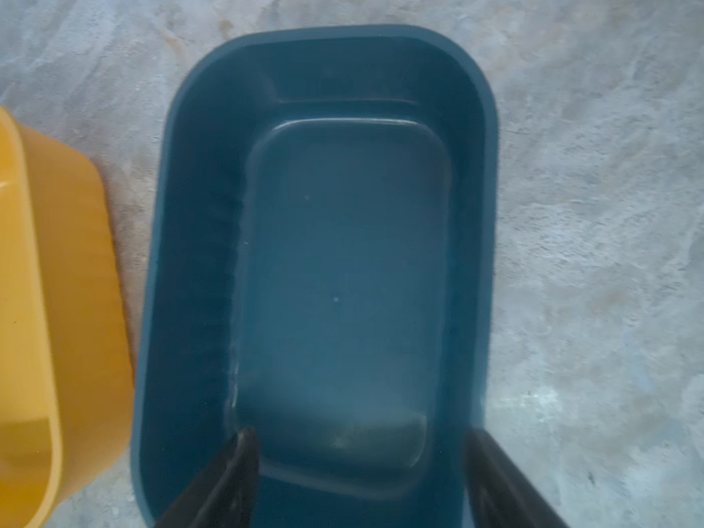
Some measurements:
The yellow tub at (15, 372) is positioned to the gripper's left.
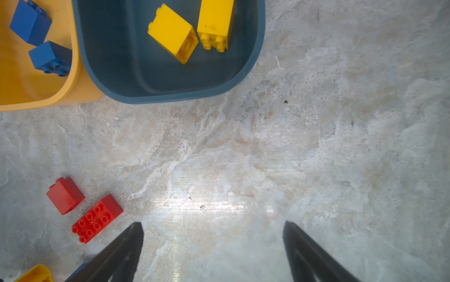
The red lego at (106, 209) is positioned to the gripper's left.
